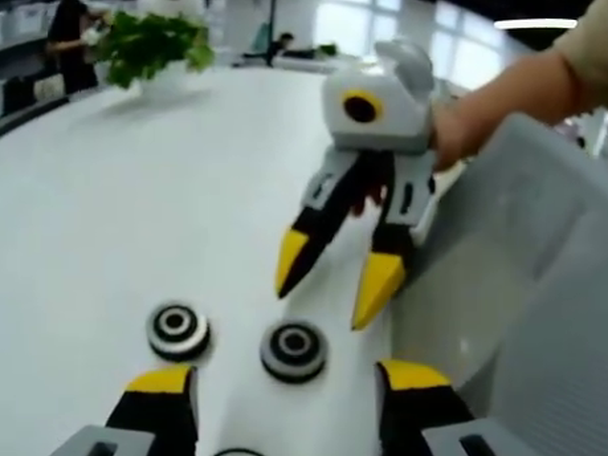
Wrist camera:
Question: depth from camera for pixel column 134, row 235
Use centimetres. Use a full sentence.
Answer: In camera coordinates, pixel column 134, row 235 has a depth of 24.7 centimeters.

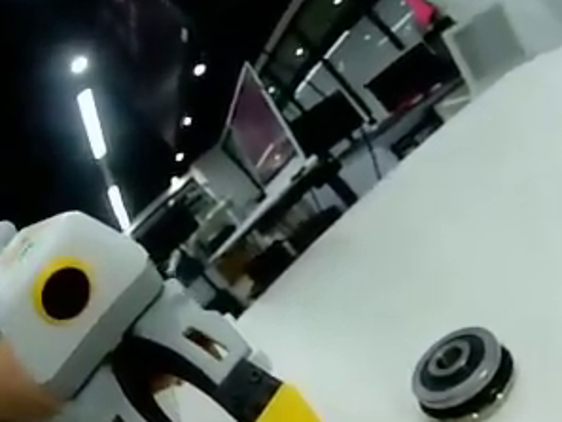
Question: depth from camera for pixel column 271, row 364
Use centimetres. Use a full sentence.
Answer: In camera coordinates, pixel column 271, row 364 has a depth of 34.6 centimeters.

